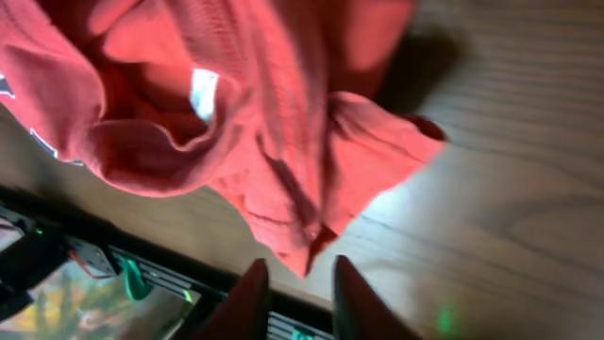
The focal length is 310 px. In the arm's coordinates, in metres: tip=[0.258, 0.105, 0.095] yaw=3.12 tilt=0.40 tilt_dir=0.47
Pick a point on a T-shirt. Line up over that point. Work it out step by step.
T-shirt: pixel (282, 142)
Going straight down, the gripper lands at: (349, 164)
Gap right in the image ≈ -0.026 m
Gap up in the image ≈ 0.017 m
Image right, in the arm's axes = (cos(yaw), sin(yaw)) = (cos(3.12), sin(3.12)) = (-1.000, 0.022)
Image up, in the arm's axes = (-sin(yaw), cos(yaw)) = (-0.022, -1.000)
Move = gap right · image right + gap up · image up = -0.026 · (-1.000, 0.022) + 0.017 · (-0.022, -1.000) = (0.026, -0.018) m
New position = tip + move = (0.258, 0.105) + (0.026, -0.018) = (0.284, 0.087) m
Distance to move = √(0.026² + (-0.018)²) = 0.032 m
Lined up already (within 0.02 m)? 0.032 ≥ 0.02, so no
